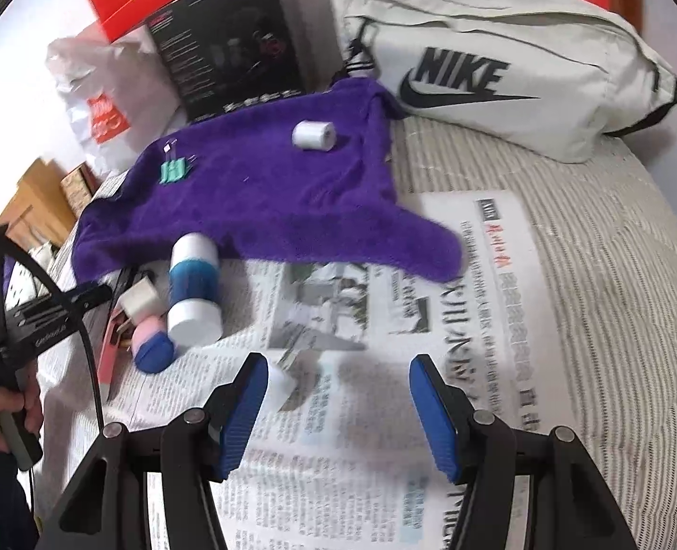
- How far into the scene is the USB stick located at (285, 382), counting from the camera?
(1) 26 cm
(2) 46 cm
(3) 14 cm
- 3
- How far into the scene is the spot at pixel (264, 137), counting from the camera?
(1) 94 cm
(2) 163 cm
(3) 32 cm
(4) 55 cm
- 3
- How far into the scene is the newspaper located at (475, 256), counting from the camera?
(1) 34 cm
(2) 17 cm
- 2
